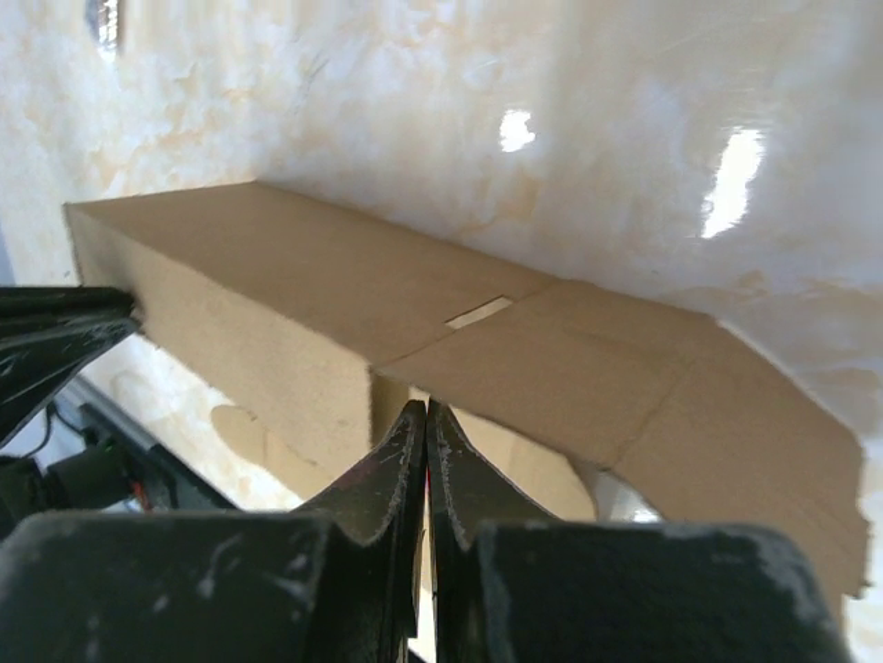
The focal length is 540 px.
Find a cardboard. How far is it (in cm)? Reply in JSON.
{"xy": [311, 307], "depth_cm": 14.8}
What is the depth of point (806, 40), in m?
0.13
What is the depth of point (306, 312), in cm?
14.5
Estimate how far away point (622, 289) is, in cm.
17.5
